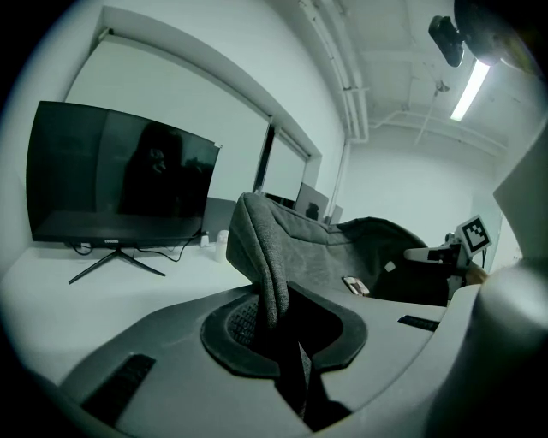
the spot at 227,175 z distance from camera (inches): 31.9
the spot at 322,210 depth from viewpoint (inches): 48.1
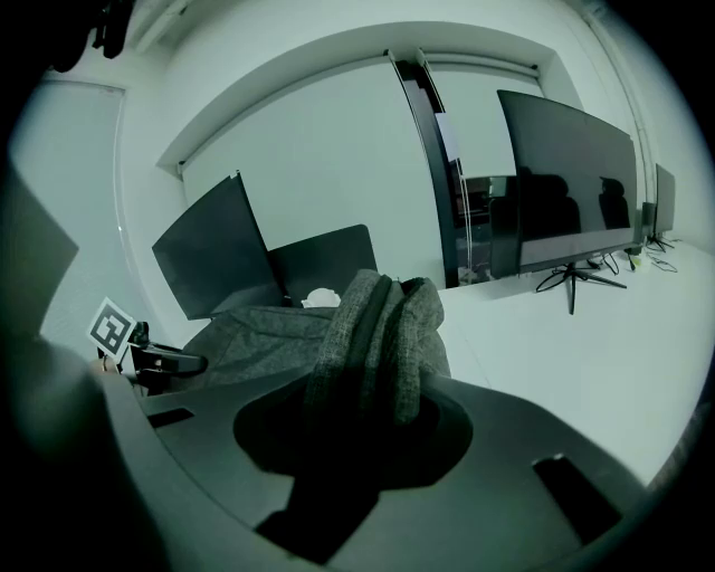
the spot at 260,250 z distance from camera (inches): 14.7
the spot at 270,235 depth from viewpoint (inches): 27.9
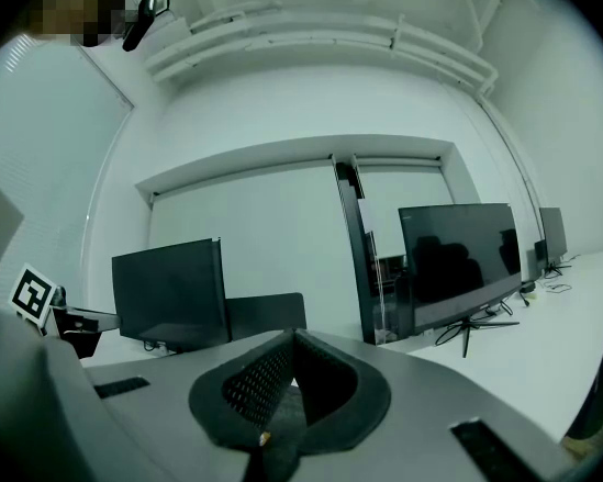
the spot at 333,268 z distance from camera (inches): 31.4
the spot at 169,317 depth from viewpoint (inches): 17.9
